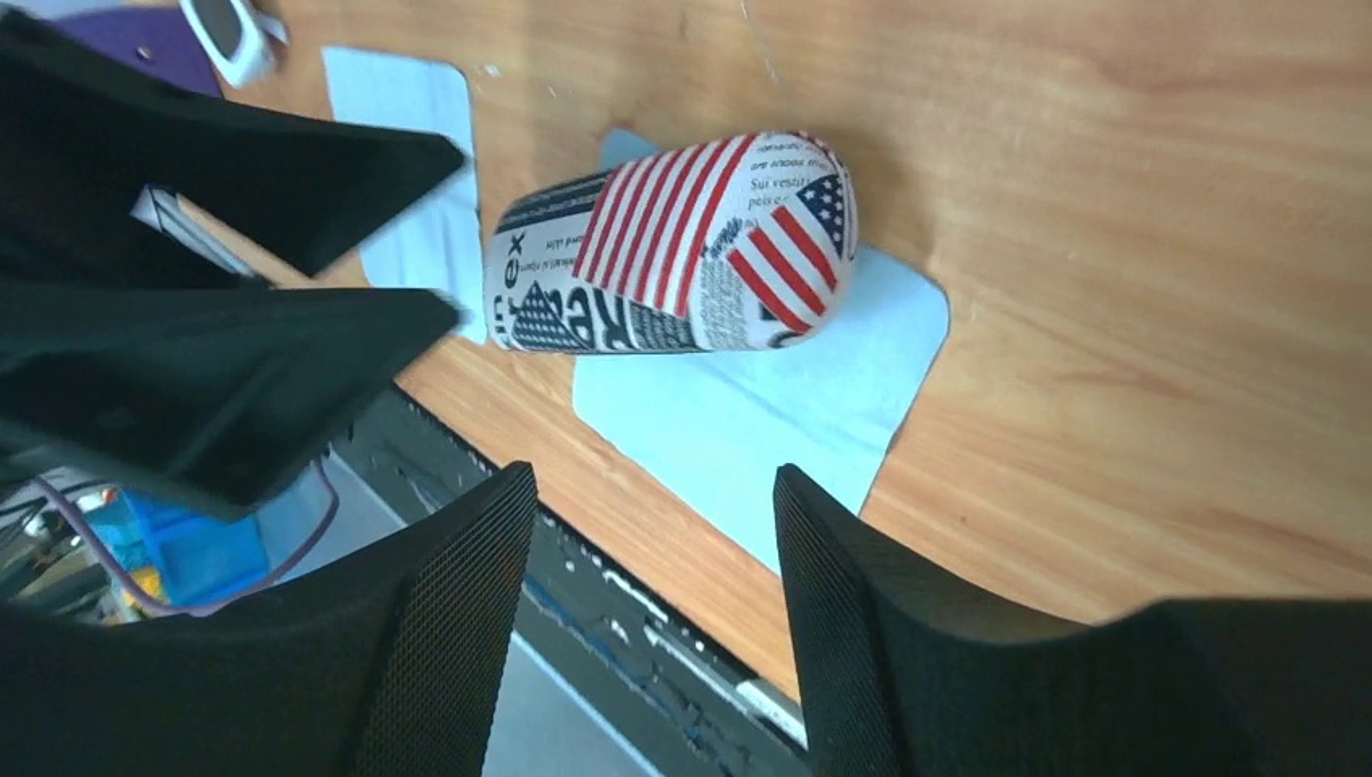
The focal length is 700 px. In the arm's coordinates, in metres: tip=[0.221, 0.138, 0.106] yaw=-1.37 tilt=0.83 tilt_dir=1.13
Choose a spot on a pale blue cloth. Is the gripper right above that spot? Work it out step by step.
Pale blue cloth: pixel (717, 416)
Spot straight below the gripper: (861, 358)
Offset right in the picture: about -0.056 m
Offset up in the picture: about -0.039 m
Picture right, in the arm's axes = (cos(yaw), sin(yaw)) = (cos(-1.37), sin(-1.37)) = (0.199, -0.980)
Picture up, in the arm's axes = (-sin(yaw), cos(yaw)) = (0.980, 0.199)
Move = offset right * picture right + offset up * picture up = -0.056 * (0.199, -0.980) + (-0.039) * (0.980, 0.199) = (-0.049, 0.047) m
Goal = tip + move = (0.221, 0.138) + (-0.049, 0.047) = (0.172, 0.185) m
Distance to move = sqrt((-0.049)^2 + 0.047^2) = 0.068 m
Lined up (within 0.02 m)? 0.068 >= 0.02, so no
